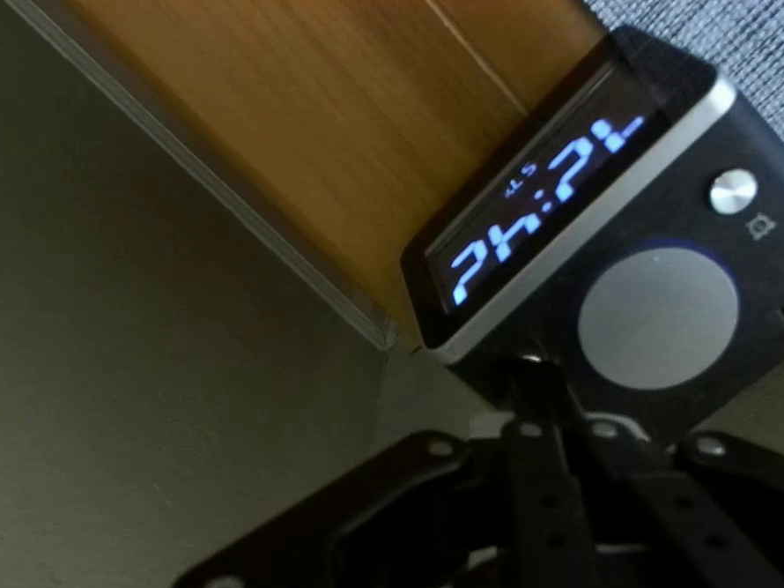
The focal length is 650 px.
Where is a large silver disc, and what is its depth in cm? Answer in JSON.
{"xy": [659, 317], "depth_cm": 16.2}
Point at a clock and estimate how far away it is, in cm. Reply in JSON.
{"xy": [654, 219], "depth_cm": 15.5}
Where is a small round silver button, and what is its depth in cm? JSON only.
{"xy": [733, 190], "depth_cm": 15.0}
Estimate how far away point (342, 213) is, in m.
0.22
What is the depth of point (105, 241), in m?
0.54
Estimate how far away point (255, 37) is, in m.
0.20
